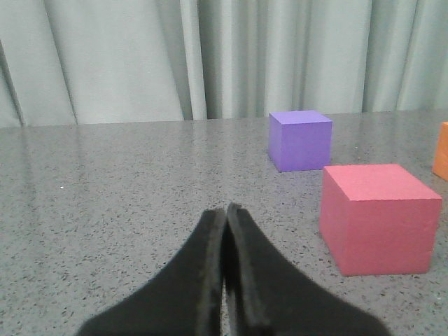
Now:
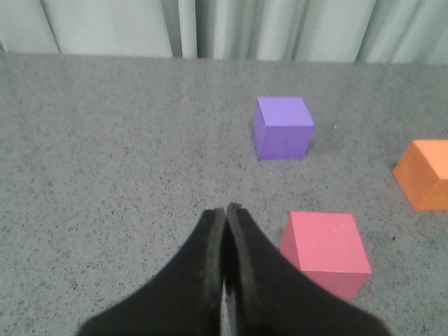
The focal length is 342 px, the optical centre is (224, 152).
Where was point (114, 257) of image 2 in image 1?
[117, 251]
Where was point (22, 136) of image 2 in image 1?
[29, 171]
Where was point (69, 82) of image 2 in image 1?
[83, 138]
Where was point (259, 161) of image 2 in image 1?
[280, 172]
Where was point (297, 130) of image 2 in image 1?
[316, 129]
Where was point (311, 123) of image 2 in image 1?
[330, 121]
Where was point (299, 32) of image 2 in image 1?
[301, 90]
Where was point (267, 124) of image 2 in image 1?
[283, 123]
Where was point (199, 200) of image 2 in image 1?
[217, 202]
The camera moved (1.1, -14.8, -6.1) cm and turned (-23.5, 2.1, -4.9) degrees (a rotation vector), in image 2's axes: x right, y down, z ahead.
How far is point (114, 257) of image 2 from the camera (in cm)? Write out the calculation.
Match in image 1: (117, 251)
Lens distortion: small
With the camera's turn undone = (117, 251) rotated by (23.5, -2.1, 4.9) degrees = (104, 98)
Disparity in y = 98 - 257 = -159 px
Pixels from centre = 98 - 152 = -54 px
Depth = (focal length · move down - pixels from centre · move ahead) / disparity = (342 · (-14.8) - (-54) · (-6.1)) / (-159) = (-5061.6 - 329.4) / (-159) = -5391 / (-159) = 33.9 cm
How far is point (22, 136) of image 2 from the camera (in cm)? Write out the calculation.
Match in image 1: (29, 171)
Lens distortion: small
With the camera's turn undone = (29, 171) rotated by (23.5, -2.1, 4.9) degrees = (1, 4)
Disparity in y = 4 - 136 = -132 px
Pixels from centre = 4 - 152 = -148 px
Depth = (focal length · move down - pixels from centre · move ahead) / disparity = (342 · (-14.8) - (-148) · (-6.1)) / (-132) = (-5061.6 - 902.8) / (-132) = -5964.4 / (-132) = 45.2 cm
